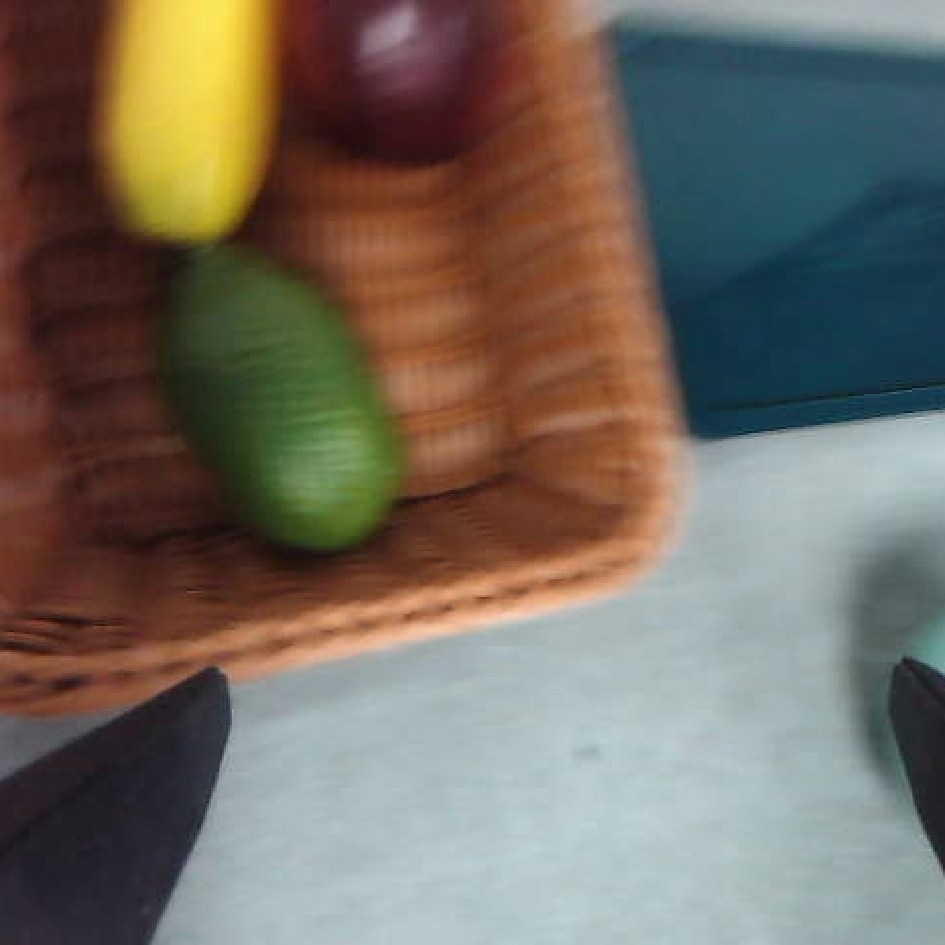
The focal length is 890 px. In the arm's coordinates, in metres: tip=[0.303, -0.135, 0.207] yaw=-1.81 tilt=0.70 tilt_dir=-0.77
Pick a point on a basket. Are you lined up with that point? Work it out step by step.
Basket: at (569, 504)
Where the gripper would land, going straight down: (346, 687)
Error right in the picture ~ 0.058 m
Error up in the picture ~ 0.055 m
Picture right, in the arm's axes = (cos(yaw), sin(yaw)) = (cos(-1.81), sin(-1.81)) = (-0.237, -0.972)
Picture up, in the arm's axes = (-sin(yaw), cos(yaw)) = (0.972, -0.237)
Move = error right * picture right + error up * picture up = 0.058 * (-0.237, -0.972) + 0.055 * (0.972, -0.237) = (0.040, -0.069) m
Target = tip + move = (0.303, -0.135) + (0.040, -0.069) = (0.343, -0.204) m
Length of the move = sqrt(0.040**2 + (-0.069)**2) = 0.080 m
Lined up (within 0.02 m)? 0.080 >= 0.02, so no
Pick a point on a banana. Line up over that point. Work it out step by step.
Banana: at (186, 111)
Where the gripper would land, going straight down: (346, 687)
Error right in the picture ~ -0.061 m
Error up in the picture ~ 0.152 m
Picture right, in the arm's axes = (cos(yaw), sin(yaw)) = (cos(-1.81), sin(-1.81)) = (-0.237, -0.972)
Picture up, in the arm's axes = (-sin(yaw), cos(yaw)) = (0.972, -0.237)
Move = error right * picture right + error up * picture up = -0.061 * (-0.237, -0.972) + 0.152 * (0.972, -0.237) = (0.162, 0.023) m
Target = tip + move = (0.303, -0.135) + (0.162, 0.023) = (0.465, -0.112) m
Length of the move = sqrt(0.162**2 + 0.023**2) = 0.164 m
Lined up before moving (within 0.02 m)? 0.164 >= 0.02, so no
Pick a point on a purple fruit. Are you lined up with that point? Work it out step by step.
Purple fruit: at (404, 69)
Where the gripper would land, going straight down: (346, 687)
Error right in the picture ~ -0.008 m (measured parallel to the ground, though from here the point appears right of the landing spot)
Error up in the picture ~ 0.163 m
Picture right, in the arm's axes = (cos(yaw), sin(yaw)) = (cos(-1.81), sin(-1.81)) = (-0.237, -0.972)
Picture up, in the arm's axes = (-sin(yaw), cos(yaw)) = (0.972, -0.237)
Move = error right * picture right + error up * picture up = -0.008 * (-0.237, -0.972) + 0.163 * (0.972, -0.237) = (0.160, -0.031) m
Target = tip + move = (0.303, -0.135) + (0.160, -0.031) = (0.463, -0.166) m
Length of the move = sqrt(0.160**2 + (-0.031)**2) = 0.163 m
Lined up (within 0.02 m)? 0.163 >= 0.02, so no
